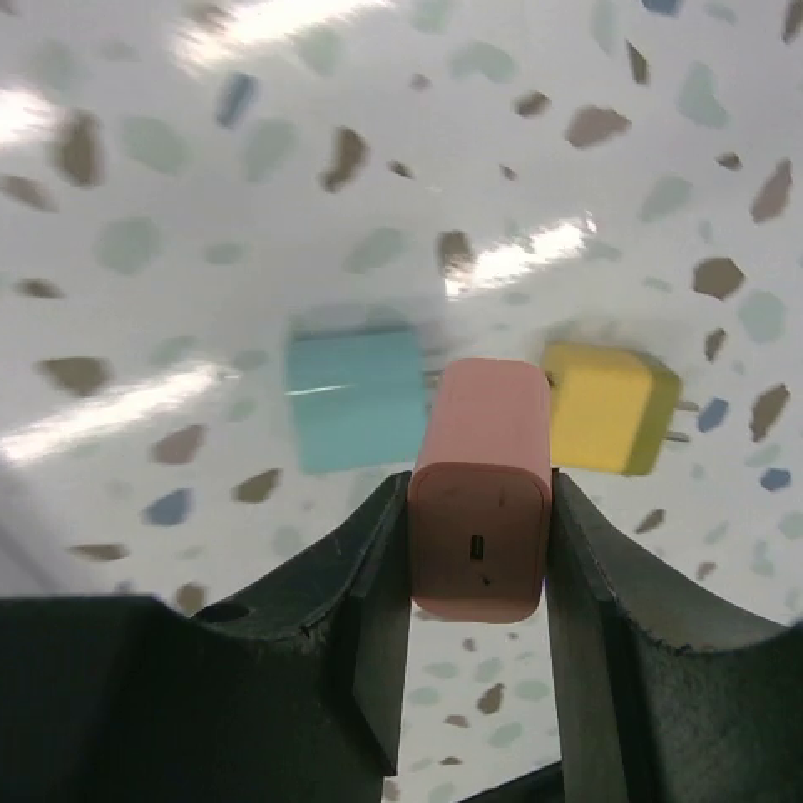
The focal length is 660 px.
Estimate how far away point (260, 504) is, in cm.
24.4
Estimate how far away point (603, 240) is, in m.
0.23
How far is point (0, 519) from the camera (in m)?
0.23
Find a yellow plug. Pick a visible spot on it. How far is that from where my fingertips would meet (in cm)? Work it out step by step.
Where the fingertips would meet: at (478, 491), depth ≈ 14.9 cm
Yellow plug: at (614, 400), depth ≈ 22.6 cm
Ahead = object depth − fingertip depth = 22.6 − 14.9 = 7.7 cm
Right of the fingertips ≈ 4.6 cm
Down from the fingertips ≈ -2.2 cm
Distance = √(ahead² + right² + down²) = √(7.7² + 4.6² + (-2.2)²) = 9.2 cm
